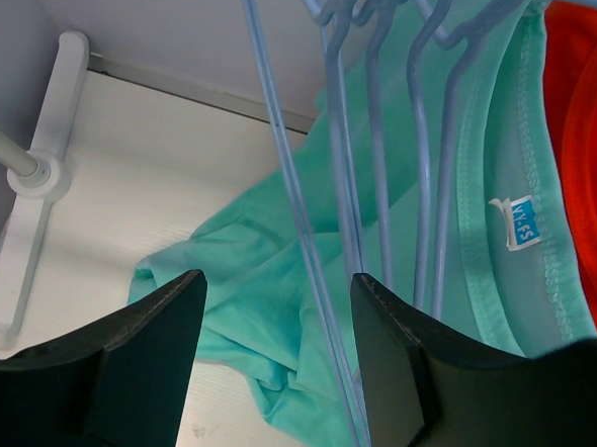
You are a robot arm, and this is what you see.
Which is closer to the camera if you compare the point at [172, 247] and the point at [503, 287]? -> The point at [503, 287].
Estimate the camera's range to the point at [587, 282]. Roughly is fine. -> ~0.22 m.
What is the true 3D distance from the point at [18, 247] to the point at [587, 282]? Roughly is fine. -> ~0.51 m.
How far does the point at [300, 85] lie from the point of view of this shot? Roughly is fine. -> ~0.48 m.
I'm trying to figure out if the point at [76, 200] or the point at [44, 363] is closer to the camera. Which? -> The point at [44, 363].
